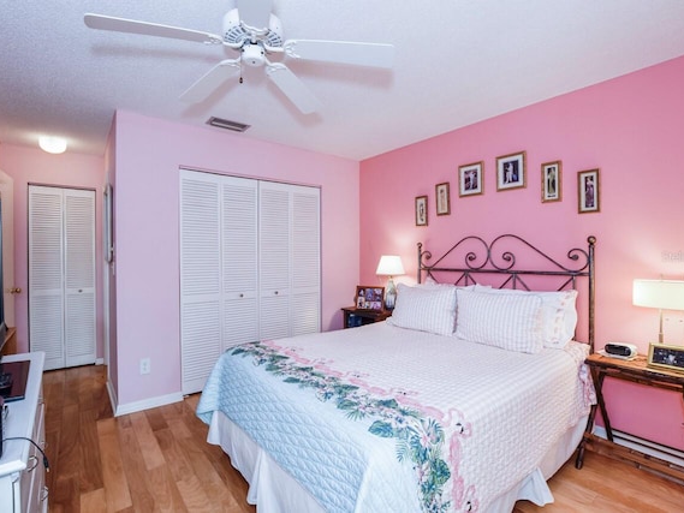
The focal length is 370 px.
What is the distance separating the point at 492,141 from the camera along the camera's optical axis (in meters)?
3.11

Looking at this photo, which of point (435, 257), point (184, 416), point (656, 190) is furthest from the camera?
point (435, 257)

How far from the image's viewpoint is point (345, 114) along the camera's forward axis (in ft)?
9.80

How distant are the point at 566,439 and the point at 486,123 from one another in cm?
239

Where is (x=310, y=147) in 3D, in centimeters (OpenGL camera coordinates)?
(-33, 115, -389)

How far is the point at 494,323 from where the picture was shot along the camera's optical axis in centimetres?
245

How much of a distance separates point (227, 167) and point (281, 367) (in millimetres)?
2161

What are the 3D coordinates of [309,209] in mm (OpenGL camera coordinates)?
(-361, 516, -4067)

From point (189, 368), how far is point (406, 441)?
8.42 feet

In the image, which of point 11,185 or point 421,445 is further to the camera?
point 11,185

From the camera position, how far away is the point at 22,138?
3.41 m

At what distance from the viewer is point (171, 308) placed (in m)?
3.17

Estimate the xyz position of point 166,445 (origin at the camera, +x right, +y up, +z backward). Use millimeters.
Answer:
(-1192, -1280, -2480)

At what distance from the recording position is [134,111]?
289 cm

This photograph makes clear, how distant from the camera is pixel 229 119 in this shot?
3.09 metres

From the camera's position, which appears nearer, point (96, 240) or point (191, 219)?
point (191, 219)

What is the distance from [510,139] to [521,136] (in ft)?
0.29

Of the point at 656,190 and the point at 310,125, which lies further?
the point at 310,125

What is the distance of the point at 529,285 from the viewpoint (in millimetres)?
2920

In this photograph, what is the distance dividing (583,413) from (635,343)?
22.9 inches

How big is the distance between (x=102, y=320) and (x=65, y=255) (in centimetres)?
82

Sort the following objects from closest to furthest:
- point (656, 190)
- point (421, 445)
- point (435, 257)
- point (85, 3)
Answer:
1. point (421, 445)
2. point (85, 3)
3. point (656, 190)
4. point (435, 257)

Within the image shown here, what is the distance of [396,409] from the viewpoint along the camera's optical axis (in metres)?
1.50
